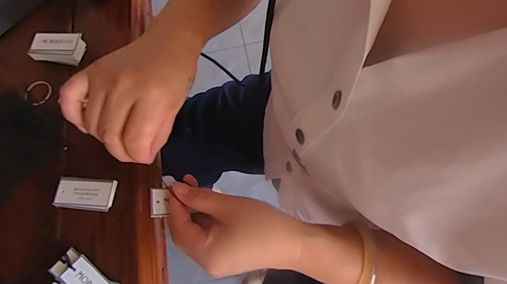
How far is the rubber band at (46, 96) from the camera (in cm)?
38.1
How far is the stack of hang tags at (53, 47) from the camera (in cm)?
39.0
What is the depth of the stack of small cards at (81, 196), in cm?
32.7
